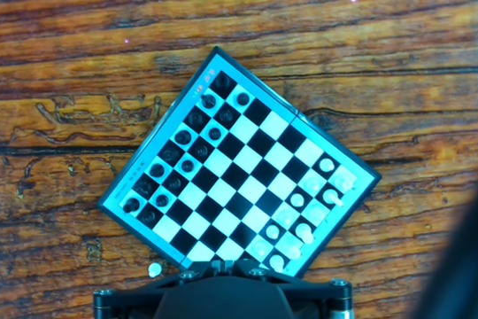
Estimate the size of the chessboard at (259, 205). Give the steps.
Physical size ≈ 21.7 cm
Edges: (157, 126), (318, 252)
Size in pixels = √((318 - 157)² + (252 - 126)²) = 204 px
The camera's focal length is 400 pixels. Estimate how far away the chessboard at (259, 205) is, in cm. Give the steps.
Distance from the camera = focal length · physical size / size in pixels = 400 · 21.7 / 204 = 42.5 cm
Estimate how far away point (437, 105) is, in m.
0.43
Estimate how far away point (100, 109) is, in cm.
43.5
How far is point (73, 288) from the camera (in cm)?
45.4
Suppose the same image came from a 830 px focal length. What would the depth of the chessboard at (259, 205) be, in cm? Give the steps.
Distance from the camera = focal length · physical size / size in pixels = 830 · 21.7 / 204 = 88.3 cm
